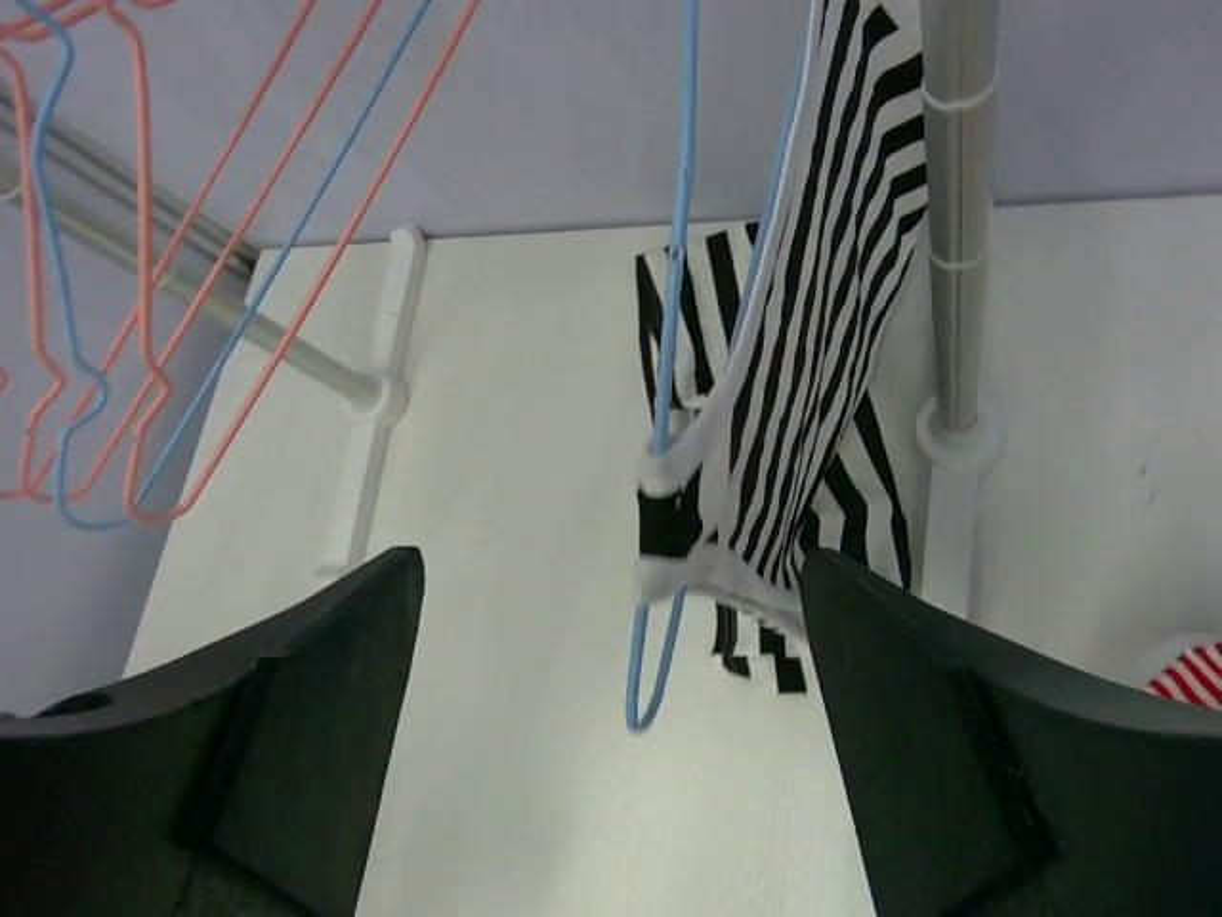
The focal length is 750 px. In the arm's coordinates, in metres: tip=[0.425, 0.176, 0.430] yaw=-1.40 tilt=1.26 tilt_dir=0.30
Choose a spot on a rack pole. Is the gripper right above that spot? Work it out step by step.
Rack pole: at (957, 27)
Where the gripper would land: (839, 694)
Gap right in the image ≈ 0.088 m
Gap up in the image ≈ 0.147 m
Image right, in the arm's axes = (cos(yaw), sin(yaw)) = (cos(-1.40), sin(-1.40)) = (0.170, -0.985)
Image up, in the arm's axes = (-sin(yaw), cos(yaw)) = (0.985, 0.170)
Move = gap right * image right + gap up * image up = 0.088 * (0.170, -0.985) + 0.147 * (0.985, 0.170) = (0.160, -0.062) m
Target = tip + move = (0.425, 0.176) + (0.160, -0.062) = (0.585, 0.114) m
Distance to move = sqrt(0.160^2 + (-0.062)^2) = 0.172 m
Lined up (within 0.02 m)? 0.172 >= 0.02, so no
